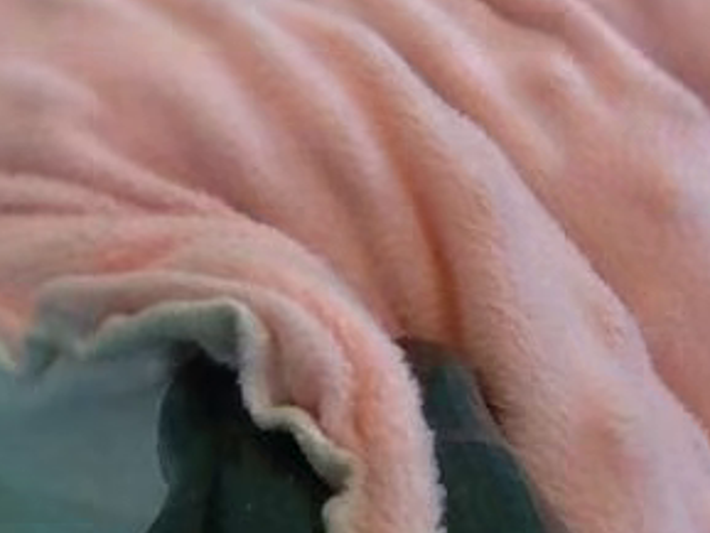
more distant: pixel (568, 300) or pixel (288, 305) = Pixel (568, 300)
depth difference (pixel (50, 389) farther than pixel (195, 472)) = 30 millimetres
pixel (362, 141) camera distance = 114 millimetres
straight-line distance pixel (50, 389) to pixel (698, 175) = 84 millimetres
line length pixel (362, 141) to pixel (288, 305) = 42 millimetres
